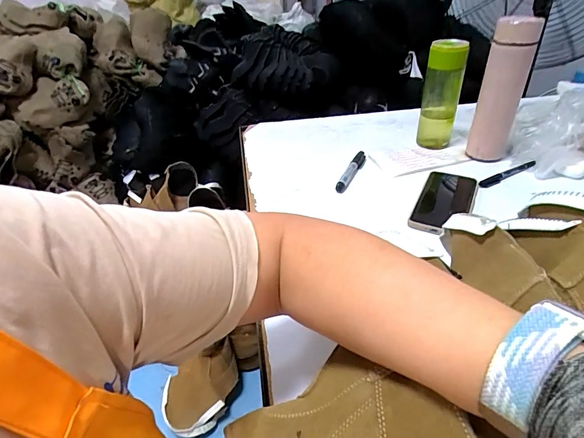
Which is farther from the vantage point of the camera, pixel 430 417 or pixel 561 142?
pixel 561 142

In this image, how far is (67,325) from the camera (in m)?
0.191

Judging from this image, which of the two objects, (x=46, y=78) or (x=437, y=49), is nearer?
(x=437, y=49)

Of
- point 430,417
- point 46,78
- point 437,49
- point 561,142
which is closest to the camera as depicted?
point 430,417

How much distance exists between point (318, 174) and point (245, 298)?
756 millimetres

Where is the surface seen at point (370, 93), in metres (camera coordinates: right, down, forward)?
(0.381, -0.610, 1.854)

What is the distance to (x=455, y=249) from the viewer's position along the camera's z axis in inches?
14.11

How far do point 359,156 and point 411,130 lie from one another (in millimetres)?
176

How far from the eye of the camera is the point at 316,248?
0.268 m

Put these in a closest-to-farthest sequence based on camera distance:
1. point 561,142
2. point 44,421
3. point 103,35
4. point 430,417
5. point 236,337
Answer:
point 44,421 < point 430,417 < point 561,142 < point 236,337 < point 103,35

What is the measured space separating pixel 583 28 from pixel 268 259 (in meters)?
1.451

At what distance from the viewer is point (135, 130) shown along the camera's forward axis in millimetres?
1707

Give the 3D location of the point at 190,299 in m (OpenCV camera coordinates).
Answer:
(-0.062, 0.049, 0.233)

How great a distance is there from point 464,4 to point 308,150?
120.4 centimetres

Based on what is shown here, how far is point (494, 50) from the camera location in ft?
2.030

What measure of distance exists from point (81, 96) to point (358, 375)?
183.7 centimetres

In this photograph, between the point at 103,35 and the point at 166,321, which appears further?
the point at 103,35

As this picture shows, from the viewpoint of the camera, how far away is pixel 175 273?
0.227 m

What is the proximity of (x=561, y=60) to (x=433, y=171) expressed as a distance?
3.273 ft

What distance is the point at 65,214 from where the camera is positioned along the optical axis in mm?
207

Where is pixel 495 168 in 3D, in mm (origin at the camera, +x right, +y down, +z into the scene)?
(377, -94, 707)

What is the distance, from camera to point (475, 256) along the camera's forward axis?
0.326m

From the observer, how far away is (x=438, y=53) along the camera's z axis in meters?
0.719
